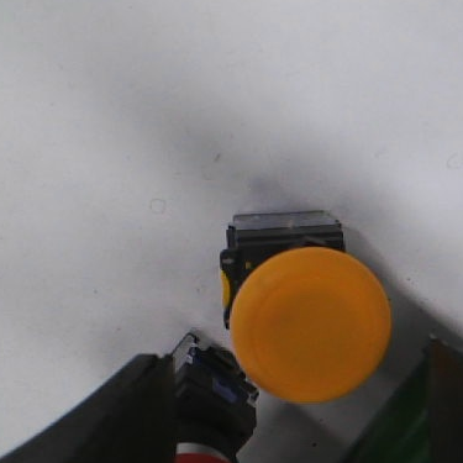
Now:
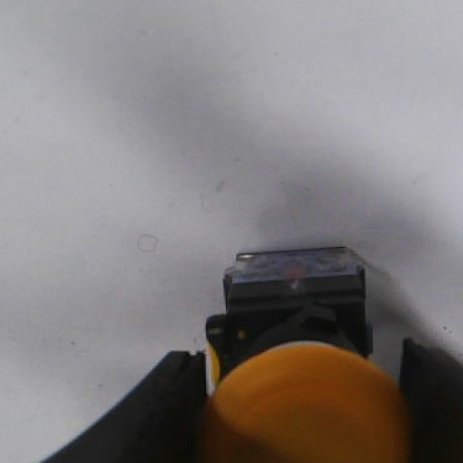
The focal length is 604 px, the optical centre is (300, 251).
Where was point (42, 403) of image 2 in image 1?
[70, 345]
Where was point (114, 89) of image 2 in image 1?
[132, 79]
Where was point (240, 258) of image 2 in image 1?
[236, 218]
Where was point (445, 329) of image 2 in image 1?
[408, 280]
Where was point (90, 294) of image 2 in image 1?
[111, 250]
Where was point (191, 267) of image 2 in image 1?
[195, 227]
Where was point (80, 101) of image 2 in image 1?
[105, 89]
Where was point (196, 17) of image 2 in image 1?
[198, 22]
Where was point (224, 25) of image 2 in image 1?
[220, 27]
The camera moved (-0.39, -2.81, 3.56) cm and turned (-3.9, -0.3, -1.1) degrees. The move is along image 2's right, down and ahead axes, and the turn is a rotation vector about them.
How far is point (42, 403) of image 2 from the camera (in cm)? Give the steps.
Match in image 1: (70, 345)
Lens distortion: small
Without the rotation = (70, 345) rotated by (3.9, 0.3, 1.1) degrees = (74, 299)
Disparity in y = 299 - 403 = -104 px
Pixels from centre = 299 - 251 = 48 px
Depth = (focal length * move down - pixels from centre * move ahead) / disparity = (604 * (-2.81) - 48 * 3.56) / (-104) = (-1697.24 - 170.88) / (-104) = -1868.12 / (-104) = 18.0 cm
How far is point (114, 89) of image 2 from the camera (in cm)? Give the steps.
Match in image 1: (132, 79)
Lens distortion: small
Without the rotation = (132, 79) rotated by (3.9, 0.3, 1.1) degrees = (135, 31)
Disparity in y = 31 - 89 = -58 px
Pixels from centre = 31 - 251 = -220 px
Depth = (focal length * move down - pixels from centre * move ahead) / disparity = (604 * (-2.81) - (-220) * 3.56) / (-58) = (-1697.24 - (-783.2)) / (-58) = -914.04 / (-58) = 15.8 cm
